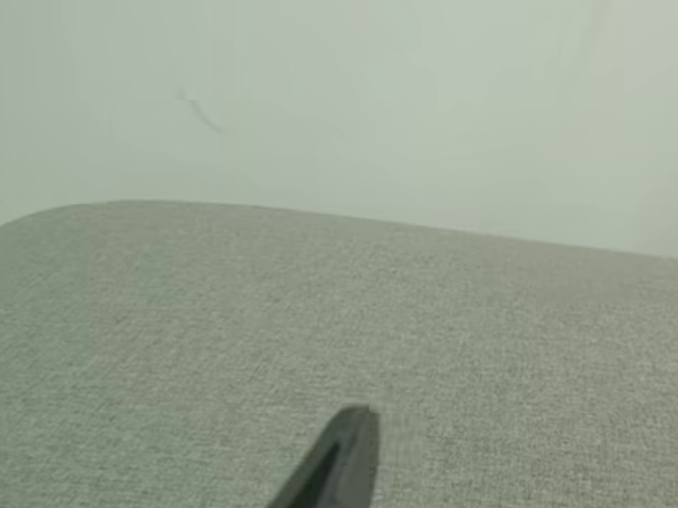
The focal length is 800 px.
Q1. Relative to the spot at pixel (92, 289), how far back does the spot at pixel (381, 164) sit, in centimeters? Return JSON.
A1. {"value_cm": 24.6}

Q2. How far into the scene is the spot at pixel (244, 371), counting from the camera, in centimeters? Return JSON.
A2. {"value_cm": 31.4}

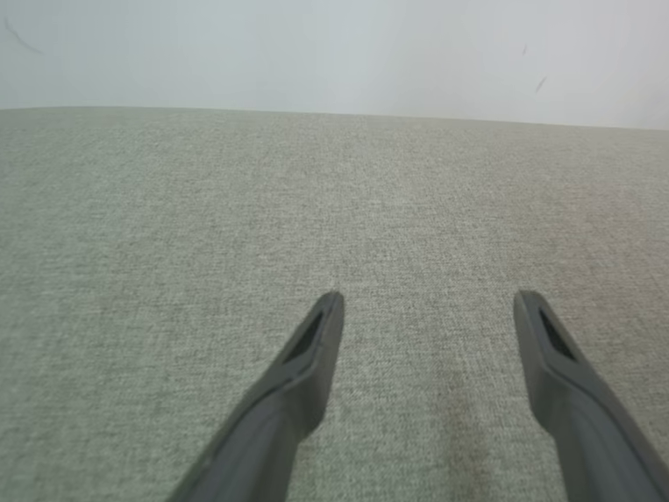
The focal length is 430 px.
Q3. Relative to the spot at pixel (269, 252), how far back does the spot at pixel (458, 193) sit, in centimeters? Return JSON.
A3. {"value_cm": 3.4}

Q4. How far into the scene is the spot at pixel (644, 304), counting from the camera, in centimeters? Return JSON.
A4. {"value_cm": 14.9}

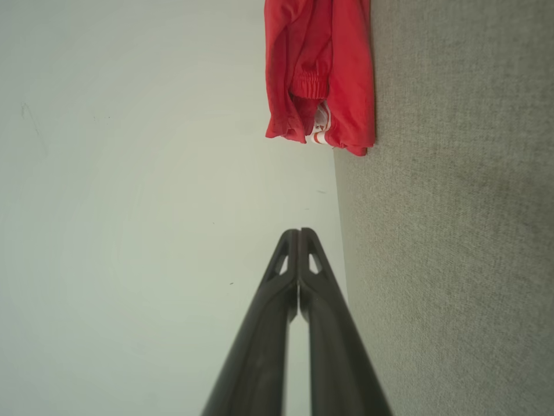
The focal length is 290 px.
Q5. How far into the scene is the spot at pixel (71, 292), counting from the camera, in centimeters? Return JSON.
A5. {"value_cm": 61.5}

